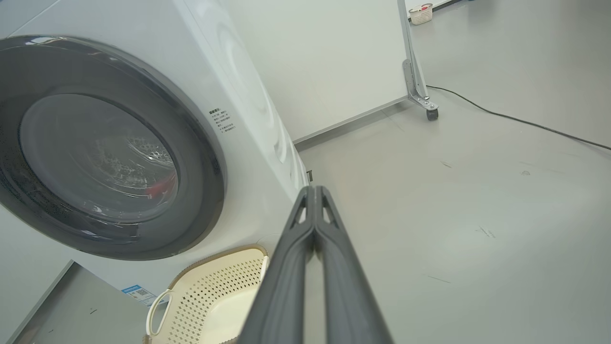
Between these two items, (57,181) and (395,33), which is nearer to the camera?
(57,181)

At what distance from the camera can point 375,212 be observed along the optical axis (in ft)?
2.236

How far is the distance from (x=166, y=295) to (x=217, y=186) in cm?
33.5

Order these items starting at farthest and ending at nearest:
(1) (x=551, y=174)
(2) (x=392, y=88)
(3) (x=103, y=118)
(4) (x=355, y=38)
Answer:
(2) (x=392, y=88), (4) (x=355, y=38), (1) (x=551, y=174), (3) (x=103, y=118)

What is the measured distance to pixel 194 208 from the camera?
0.465 m

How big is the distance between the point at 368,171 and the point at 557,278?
53.7 cm

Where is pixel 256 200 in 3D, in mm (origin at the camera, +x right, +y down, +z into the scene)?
(-104, 66, 514)

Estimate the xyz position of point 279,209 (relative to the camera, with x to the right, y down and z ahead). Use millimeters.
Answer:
(-57, 89, 535)

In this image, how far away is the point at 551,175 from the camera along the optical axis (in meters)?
0.553

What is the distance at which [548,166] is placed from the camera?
576mm

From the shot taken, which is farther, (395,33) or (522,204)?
(395,33)

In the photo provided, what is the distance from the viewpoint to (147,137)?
17.10 inches

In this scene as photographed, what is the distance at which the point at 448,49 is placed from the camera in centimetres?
146.2

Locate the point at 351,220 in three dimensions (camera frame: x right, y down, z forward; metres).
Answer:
(0.138, 0.150, 0.691)

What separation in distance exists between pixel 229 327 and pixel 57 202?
18.33 inches

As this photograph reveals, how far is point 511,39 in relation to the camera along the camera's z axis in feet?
4.074

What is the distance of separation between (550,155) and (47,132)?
116.4 cm

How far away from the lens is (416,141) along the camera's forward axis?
0.873 m

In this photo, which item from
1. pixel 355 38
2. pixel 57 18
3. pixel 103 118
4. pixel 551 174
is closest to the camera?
pixel 57 18

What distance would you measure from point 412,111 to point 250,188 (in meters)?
0.867

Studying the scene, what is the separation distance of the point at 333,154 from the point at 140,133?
0.736 m

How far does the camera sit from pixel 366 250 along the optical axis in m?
0.594
